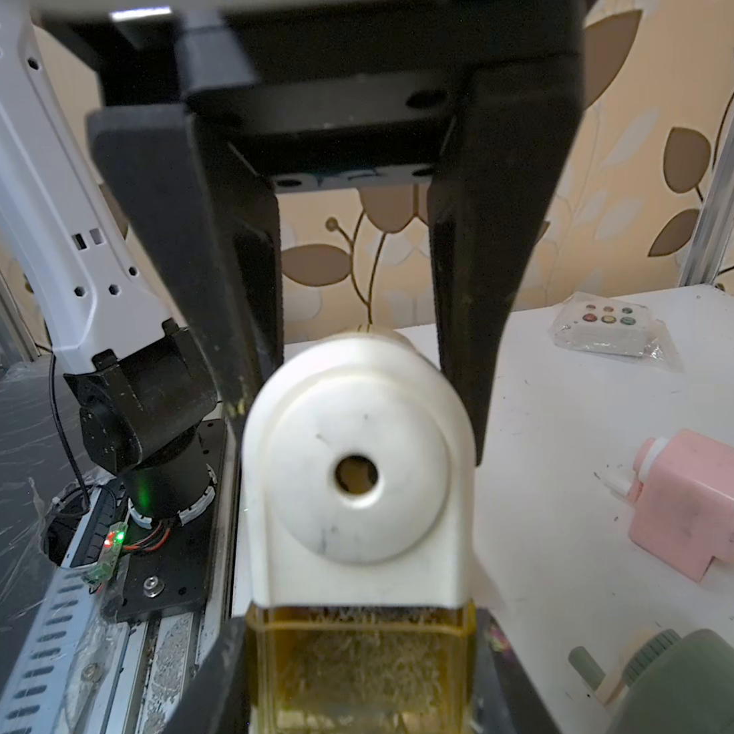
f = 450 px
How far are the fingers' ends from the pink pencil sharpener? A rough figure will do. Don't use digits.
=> Twenty-nine centimetres.
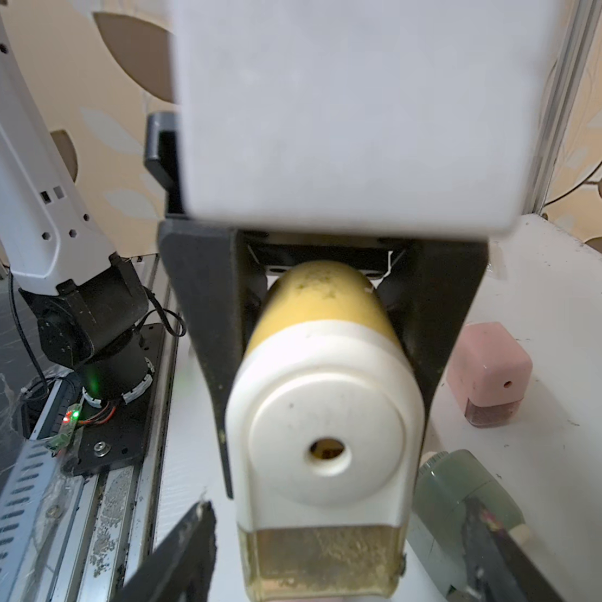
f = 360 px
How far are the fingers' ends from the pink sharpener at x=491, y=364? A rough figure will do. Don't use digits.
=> Twenty-eight centimetres.
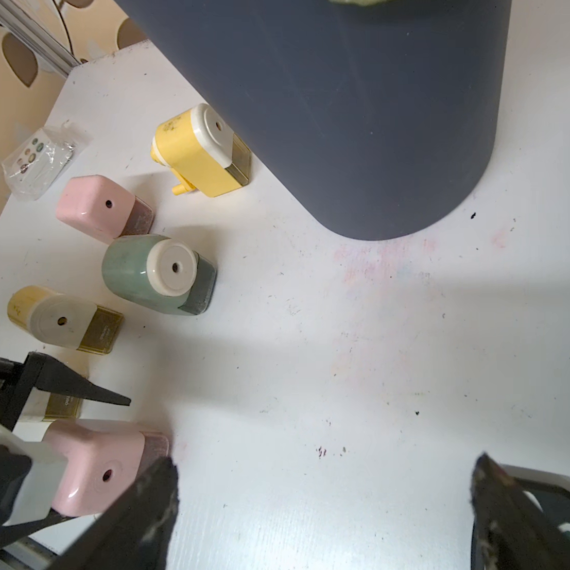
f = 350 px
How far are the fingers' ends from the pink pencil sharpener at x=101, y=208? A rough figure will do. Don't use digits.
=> Forty-one centimetres.
